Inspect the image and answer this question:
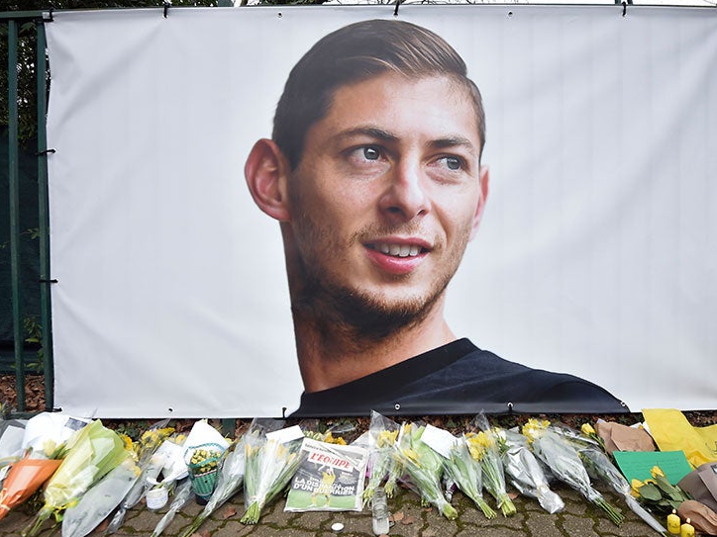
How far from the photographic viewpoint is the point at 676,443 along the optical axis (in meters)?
2.50

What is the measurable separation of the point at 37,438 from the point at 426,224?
240cm

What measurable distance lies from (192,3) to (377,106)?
2.84 m

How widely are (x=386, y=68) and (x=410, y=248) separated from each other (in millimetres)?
1081

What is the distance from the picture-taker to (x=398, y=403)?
2907mm

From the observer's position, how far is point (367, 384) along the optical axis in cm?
292

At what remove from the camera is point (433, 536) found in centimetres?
209

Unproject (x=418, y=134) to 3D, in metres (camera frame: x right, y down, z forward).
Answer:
(0.36, -0.78, 2.80)

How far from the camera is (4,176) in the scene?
13.4 feet

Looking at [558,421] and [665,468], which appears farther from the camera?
[558,421]

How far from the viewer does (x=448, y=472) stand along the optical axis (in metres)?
2.43

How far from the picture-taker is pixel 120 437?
2725 millimetres

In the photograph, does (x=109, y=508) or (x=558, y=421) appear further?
(x=558, y=421)

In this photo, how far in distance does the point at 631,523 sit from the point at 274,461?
1715mm

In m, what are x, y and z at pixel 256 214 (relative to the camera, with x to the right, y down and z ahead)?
(-0.60, -0.33, 2.95)

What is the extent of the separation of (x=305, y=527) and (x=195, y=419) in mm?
1211

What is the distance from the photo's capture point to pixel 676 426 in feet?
8.46

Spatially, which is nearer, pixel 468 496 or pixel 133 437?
pixel 468 496

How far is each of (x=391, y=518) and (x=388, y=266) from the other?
1.33m

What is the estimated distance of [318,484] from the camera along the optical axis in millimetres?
2421

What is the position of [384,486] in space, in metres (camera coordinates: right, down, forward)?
(0.14, 1.09, 2.41)
